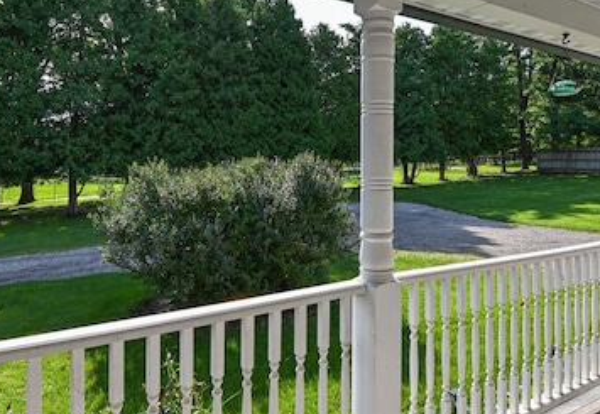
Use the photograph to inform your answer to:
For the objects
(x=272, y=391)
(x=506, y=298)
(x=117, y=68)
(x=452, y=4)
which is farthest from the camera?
(x=117, y=68)

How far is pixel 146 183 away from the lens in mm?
4841

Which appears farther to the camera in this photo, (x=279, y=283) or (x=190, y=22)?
(x=190, y=22)

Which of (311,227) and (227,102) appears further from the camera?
(227,102)

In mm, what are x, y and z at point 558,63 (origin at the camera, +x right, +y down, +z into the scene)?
(11745, -6629, 22936)

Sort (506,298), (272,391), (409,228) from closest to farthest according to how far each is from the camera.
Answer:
(272,391) < (506,298) < (409,228)

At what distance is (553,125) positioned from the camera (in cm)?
2263

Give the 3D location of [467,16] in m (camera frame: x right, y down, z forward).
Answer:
(0.97, -1.12, 2.87)

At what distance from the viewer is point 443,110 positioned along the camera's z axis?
814 inches

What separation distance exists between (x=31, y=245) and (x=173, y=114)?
16.8 feet

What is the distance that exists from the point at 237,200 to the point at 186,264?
0.75 metres

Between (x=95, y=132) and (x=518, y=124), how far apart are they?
20199mm

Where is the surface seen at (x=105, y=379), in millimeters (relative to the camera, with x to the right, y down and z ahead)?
(-1466, 1273, 3887)

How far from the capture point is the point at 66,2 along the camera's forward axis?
12049 millimetres

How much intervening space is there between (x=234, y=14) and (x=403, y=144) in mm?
8825

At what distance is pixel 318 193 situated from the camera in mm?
5147

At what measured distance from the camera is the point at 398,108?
19585 millimetres

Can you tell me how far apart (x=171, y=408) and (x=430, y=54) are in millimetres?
20657

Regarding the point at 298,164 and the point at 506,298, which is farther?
the point at 298,164

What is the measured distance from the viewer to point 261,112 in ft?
47.7

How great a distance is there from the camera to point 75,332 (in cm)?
152

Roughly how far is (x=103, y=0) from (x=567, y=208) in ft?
41.9

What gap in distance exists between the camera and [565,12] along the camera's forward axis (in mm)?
2882
